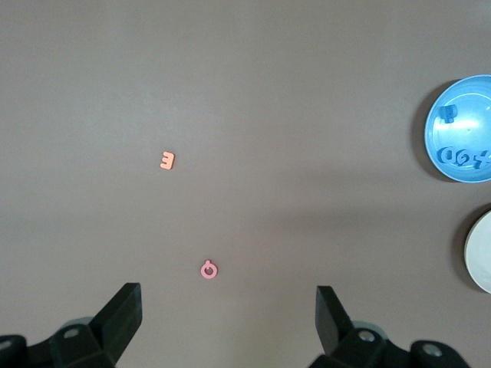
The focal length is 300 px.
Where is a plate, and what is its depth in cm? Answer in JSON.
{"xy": [457, 130], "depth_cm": 57.1}
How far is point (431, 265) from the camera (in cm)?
61.6
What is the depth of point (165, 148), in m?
0.579
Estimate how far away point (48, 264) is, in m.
0.613
